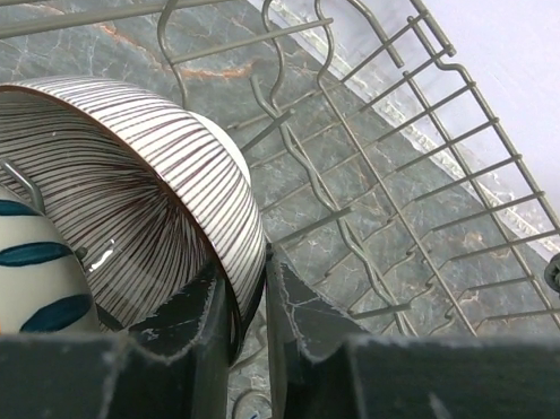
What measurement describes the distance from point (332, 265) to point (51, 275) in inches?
8.83

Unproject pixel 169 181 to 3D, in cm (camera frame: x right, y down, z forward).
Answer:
(-2.5, -0.6, 9.9)

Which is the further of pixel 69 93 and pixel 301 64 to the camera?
pixel 301 64

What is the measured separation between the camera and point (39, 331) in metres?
0.10

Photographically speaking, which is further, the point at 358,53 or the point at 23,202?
the point at 358,53

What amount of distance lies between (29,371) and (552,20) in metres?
0.38

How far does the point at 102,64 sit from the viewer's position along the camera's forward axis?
0.846 ft

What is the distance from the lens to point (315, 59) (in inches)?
14.83

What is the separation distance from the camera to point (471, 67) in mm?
356

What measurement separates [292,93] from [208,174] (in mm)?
250

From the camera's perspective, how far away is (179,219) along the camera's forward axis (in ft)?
0.57

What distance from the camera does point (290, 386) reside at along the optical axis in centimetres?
6.3

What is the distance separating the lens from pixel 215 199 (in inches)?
4.37

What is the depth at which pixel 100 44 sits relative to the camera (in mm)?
261

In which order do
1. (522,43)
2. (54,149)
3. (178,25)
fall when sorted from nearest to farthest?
(54,149) < (178,25) < (522,43)

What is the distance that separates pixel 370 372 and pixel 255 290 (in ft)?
0.29

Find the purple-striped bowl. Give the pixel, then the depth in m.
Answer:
[137,180], 0.169 m

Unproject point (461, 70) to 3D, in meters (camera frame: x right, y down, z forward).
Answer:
(0.140, -0.108, 0.349)
